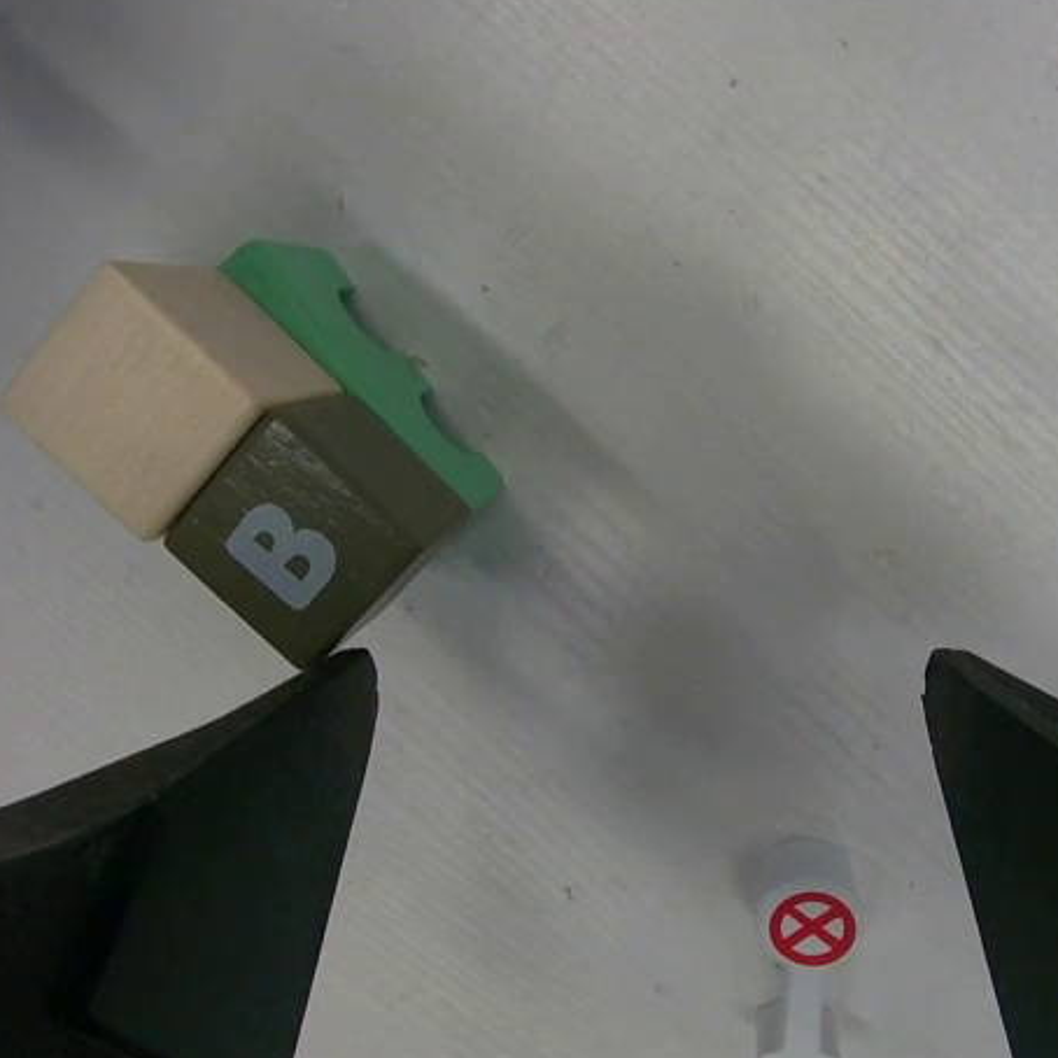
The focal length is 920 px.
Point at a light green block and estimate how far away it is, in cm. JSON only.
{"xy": [378, 374], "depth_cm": 16.6}
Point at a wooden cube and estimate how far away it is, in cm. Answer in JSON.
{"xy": [143, 388], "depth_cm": 13.0}
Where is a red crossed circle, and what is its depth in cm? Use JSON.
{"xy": [802, 935], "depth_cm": 19.0}
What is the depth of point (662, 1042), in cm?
21.5
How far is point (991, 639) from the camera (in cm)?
18.7
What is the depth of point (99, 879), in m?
0.074
